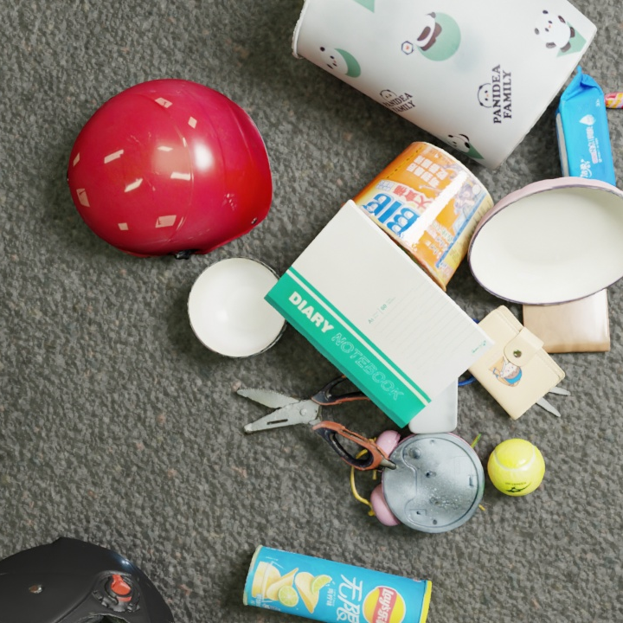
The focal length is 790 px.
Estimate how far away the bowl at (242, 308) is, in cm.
93.3
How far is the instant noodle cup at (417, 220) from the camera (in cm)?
88.6
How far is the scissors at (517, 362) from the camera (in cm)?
94.7
